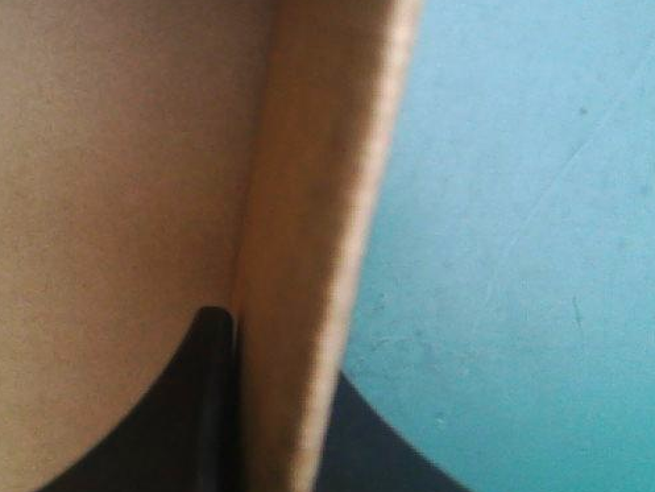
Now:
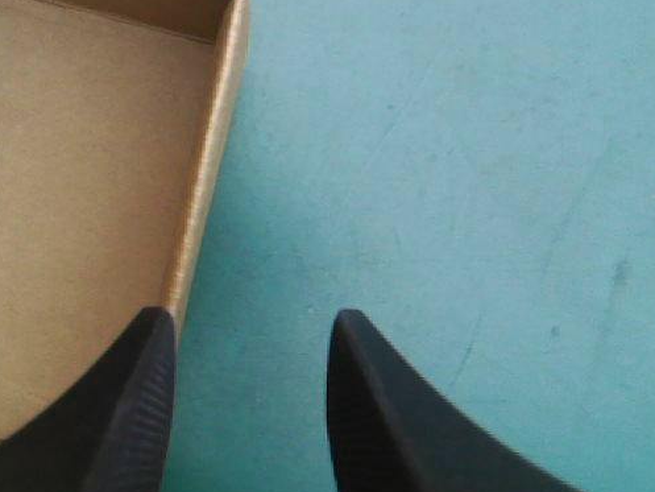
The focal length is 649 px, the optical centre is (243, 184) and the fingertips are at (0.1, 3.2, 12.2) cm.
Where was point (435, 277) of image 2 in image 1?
[630, 369]
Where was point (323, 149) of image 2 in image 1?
[471, 181]
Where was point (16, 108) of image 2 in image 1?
out of view
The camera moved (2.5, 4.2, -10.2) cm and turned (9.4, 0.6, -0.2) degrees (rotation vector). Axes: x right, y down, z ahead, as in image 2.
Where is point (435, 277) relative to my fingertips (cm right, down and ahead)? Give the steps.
In image 1: (630, 369)
Lens distortion: small
Without the rotation = (630, 369) rotated by (-9.4, -0.6, 0.2) degrees = (644, 491)
Disparity in y = 491 − 277 = 214 px
Pixels from centre = 491 − 184 = 307 px
Depth = (focal length × move down − pixels from centre × move ahead) / disparity = (649 × 4.2 − 307 × (-10.2)) / 214 = (2725.8 − (-3131.4)) / 214 = 5857.2 / 214 = 27.4 cm
Right of the camera = (x − centre x) × depth / focal length = (435 − 243) × 27.4 / 649 = 8.1 cm
Down from the camera = (y − centre y) × depth / focal length = (277 − 184) × 27.4 / 649 = 3.9 cm
From the fingertips = (right, down, depth) − fingertips = (8.1, 3.9, 27.4) − (0.1, 3.2, 12.2) = (8.0, 0.7, 15.2) cm
Between the fingers? no
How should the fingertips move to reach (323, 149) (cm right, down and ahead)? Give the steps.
In image 1: (471, 181)
Lens distortion: small
Without the rotation = (471, 181) rotated by (-9.4, -0.6, 0.2) degrees = (466, 289)
Disparity in x = 466 − 323 = 143 px
Pixels from centre = 466 − 243 = 223 px
Depth = (focal length × move right − pixels from centre × move ahead) / disparity = (649 × 2.5 − 223 × (-10.2)) / 143 = (1622.5 − (-2274.6)) / 143 = 3897.1 / 143 = 27.3 cm
Right of the camera = (x − centre x) × depth / focal length = (323 − 243) × 27.3 / 649 = 3.4 cm
Down from the camera = (y − centre y) × depth / focal length = (149 − 184) × 27.3 / 649 = -1.5 cm
From the fingertips = (right, down, depth) − fingertips = (3.4, -1.5, 27.3) − (0.1, 3.2, 12.2) = (3.3, -4.7, 15.1) cm
Between the fingers? no
